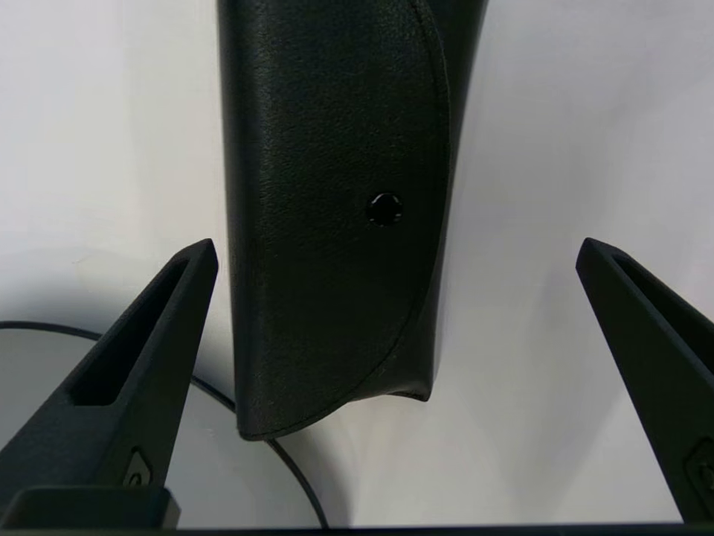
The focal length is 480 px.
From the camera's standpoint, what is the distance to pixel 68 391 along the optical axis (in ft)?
0.25

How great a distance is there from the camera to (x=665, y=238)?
155 millimetres

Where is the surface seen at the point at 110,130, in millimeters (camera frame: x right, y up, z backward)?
(-88, 49, -173)

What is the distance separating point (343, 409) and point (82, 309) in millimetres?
120

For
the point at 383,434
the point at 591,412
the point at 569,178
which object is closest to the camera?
the point at 569,178

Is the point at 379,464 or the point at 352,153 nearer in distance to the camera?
the point at 352,153

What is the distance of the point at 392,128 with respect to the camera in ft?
0.41

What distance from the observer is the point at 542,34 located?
13.9cm

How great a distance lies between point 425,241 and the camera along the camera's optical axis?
136 millimetres

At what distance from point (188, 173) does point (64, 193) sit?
0.05m

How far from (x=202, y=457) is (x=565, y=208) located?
0.613 ft

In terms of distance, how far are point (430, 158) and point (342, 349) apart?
0.06 meters

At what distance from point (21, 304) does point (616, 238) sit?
0.24 meters

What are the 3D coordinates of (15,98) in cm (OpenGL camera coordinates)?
(-12.3, 6.1, -17.5)

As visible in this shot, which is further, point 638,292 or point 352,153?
point 352,153

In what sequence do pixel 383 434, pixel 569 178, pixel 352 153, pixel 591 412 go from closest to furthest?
pixel 352 153
pixel 569 178
pixel 591 412
pixel 383 434

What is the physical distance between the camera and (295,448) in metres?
0.22

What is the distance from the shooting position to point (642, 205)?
15.2 cm

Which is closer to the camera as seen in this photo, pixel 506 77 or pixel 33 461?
pixel 33 461

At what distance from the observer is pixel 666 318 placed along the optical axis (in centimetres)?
9.4

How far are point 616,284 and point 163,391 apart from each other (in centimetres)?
9.6

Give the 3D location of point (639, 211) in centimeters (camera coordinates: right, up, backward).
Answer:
(9.2, 1.8, -15.3)

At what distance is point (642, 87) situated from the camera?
0.458 feet
